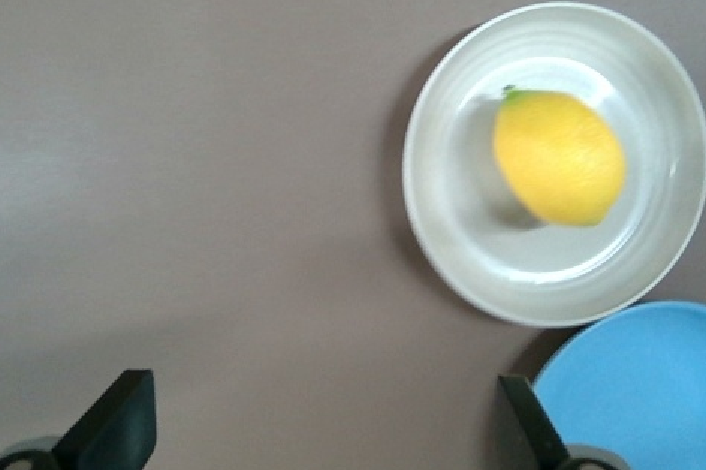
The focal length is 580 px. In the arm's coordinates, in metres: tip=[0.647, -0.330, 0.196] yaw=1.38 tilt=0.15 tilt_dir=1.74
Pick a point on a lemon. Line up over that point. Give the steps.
Lemon: at (558, 154)
Spot straight below the gripper: (301, 273)
Offset right in the image ≈ 0.136 m
Offset up in the image ≈ 0.070 m
Image right, in the arm's axes = (cos(yaw), sin(yaw)) = (cos(1.38), sin(1.38)) = (0.190, 0.982)
Image up, in the arm's axes = (-sin(yaw), cos(yaw)) = (-0.982, 0.190)
Move = offset right * image right + offset up * image up = 0.136 * (0.190, 0.982) + 0.070 * (-0.982, 0.190) = (-0.043, 0.147) m
New position = tip + move = (0.647, -0.330) + (-0.043, 0.147) = (0.604, -0.183) m
Length of the move = sqrt((-0.043)^2 + 0.147^2) = 0.153 m
Lined up before moving (within 0.02 m)? 0.153 >= 0.02, so no
